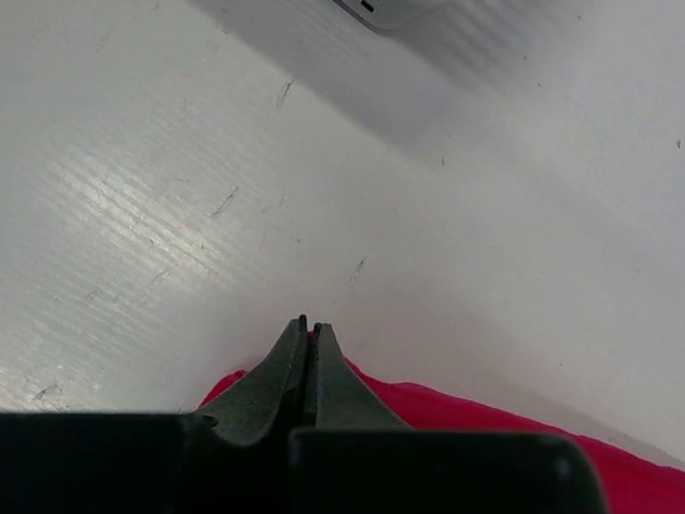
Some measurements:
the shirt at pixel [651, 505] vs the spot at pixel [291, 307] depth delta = 4 centimeters
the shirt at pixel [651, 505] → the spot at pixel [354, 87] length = 27 centimeters
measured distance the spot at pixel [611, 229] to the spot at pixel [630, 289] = 3 centimeters
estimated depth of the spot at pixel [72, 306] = 19 centimeters
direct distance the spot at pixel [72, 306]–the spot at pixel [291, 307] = 9 centimeters
